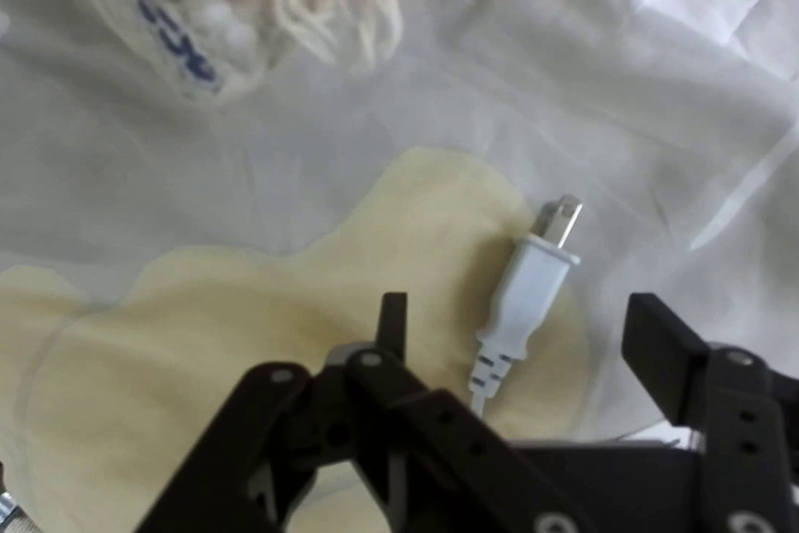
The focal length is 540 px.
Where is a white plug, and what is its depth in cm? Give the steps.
Location: (530, 292)
Edges: (470, 389), (578, 200)
Span in the image = √((578 - 470)² + (389 - 200)²) = 218 px
Actual span ≈ 7.0 cm
Distance from the camera = focal length × actual span / span in the image = 540 × 7.0 / 218 = 17.3 cm
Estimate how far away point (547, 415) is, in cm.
18.0
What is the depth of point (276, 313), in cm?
18.9
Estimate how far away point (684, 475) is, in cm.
8.8
